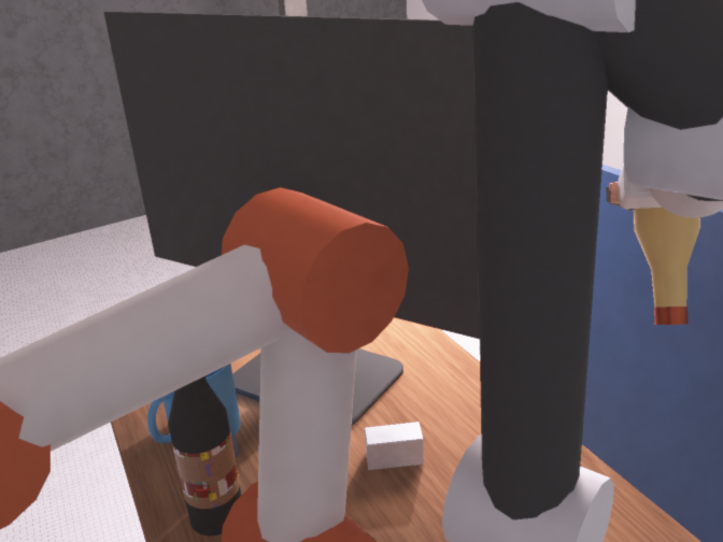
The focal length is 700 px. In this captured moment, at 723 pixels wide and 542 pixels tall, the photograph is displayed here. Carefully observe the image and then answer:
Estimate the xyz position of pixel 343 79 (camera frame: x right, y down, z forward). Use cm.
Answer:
(-2.0, -21.7, 79.1)

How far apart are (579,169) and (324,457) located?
305 mm

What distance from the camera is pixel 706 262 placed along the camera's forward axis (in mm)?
895

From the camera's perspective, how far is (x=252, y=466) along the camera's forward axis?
0.869m

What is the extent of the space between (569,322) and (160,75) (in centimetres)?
72.4

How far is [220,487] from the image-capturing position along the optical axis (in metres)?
0.749

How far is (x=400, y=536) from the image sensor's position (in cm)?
75.3

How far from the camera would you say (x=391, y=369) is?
1020 mm

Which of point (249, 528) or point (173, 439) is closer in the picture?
point (249, 528)

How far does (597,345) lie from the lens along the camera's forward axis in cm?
113.1

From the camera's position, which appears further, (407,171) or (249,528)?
(407,171)

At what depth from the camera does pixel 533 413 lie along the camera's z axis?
0.439 metres

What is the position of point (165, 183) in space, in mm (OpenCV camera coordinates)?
(-284, -127, 1028)

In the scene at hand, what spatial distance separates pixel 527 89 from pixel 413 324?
0.828 metres

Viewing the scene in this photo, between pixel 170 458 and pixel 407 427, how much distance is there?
0.302 metres

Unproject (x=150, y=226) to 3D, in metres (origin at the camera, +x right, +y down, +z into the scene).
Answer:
(-0.323, -0.068, 1.088)

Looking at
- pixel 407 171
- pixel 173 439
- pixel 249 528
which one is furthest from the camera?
pixel 407 171

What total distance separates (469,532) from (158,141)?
71.5 cm

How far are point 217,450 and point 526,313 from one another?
43.8 cm

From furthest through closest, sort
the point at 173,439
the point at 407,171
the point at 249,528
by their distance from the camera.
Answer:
the point at 407,171, the point at 173,439, the point at 249,528

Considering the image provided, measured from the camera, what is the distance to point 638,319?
1032 millimetres

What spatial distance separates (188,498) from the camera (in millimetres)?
757

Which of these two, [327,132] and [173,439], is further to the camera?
[327,132]
